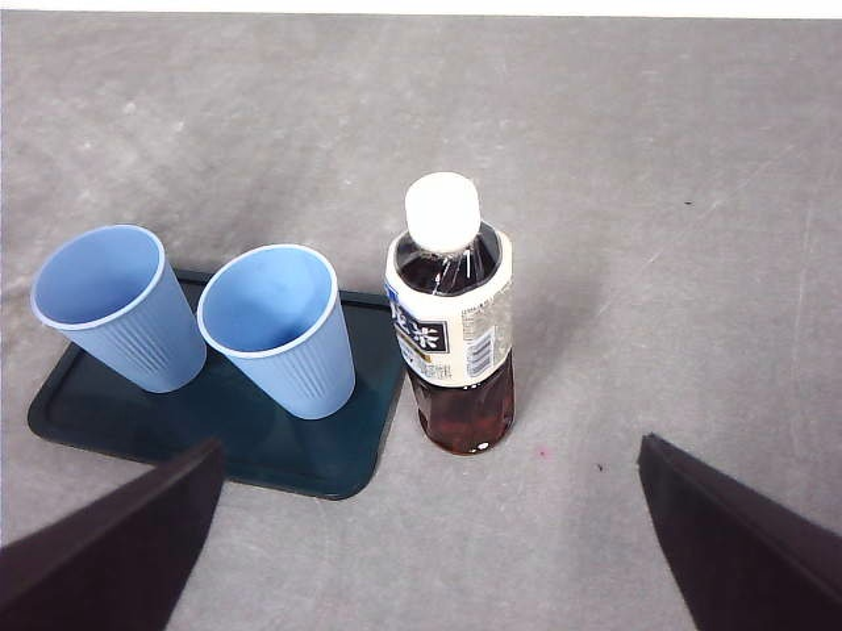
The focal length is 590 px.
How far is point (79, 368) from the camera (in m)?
0.459
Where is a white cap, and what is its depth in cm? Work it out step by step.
Location: (442, 203)
Edges: (442, 172), (442, 253)
Span in the image = 253 - 172 = 81 px
Actual span: about 3.5 cm
Depth = focal length * actual span / span in the image = 590 * 3.5 / 81 = 25.5 cm
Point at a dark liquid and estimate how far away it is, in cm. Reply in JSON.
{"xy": [466, 420], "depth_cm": 35.4}
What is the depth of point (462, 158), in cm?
56.3
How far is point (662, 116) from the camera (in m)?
0.568
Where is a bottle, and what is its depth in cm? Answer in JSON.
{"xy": [449, 266], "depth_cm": 25.7}
